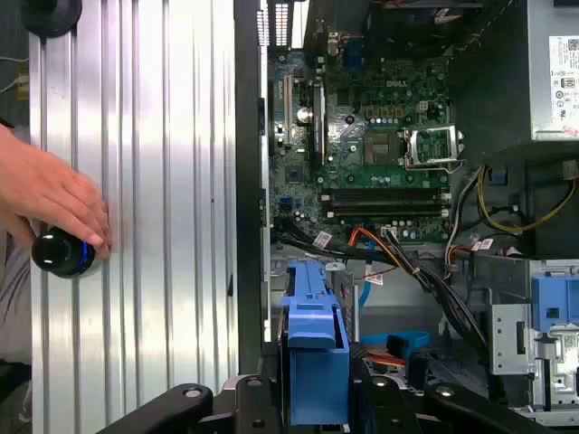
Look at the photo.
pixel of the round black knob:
<60, 253>
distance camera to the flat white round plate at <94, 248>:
Not in this picture
